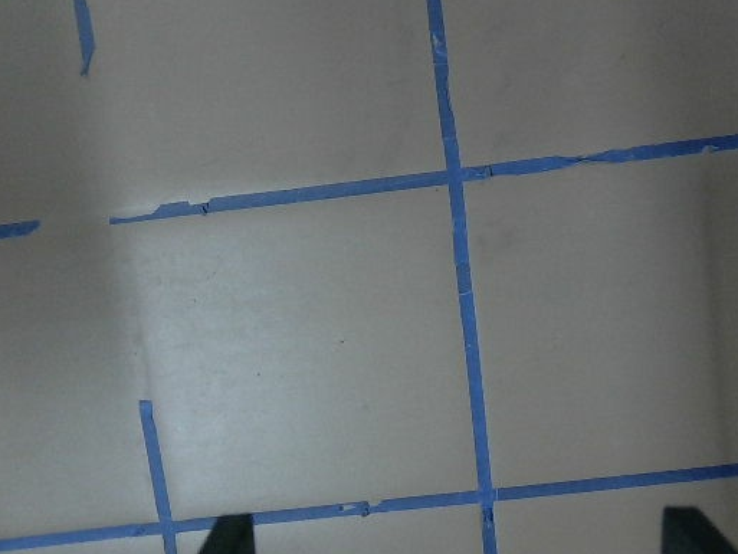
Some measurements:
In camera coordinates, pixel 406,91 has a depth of 0.46 m.
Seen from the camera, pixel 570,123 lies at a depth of 0.45 m.
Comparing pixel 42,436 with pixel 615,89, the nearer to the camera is pixel 615,89.
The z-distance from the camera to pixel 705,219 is 0.45 m.
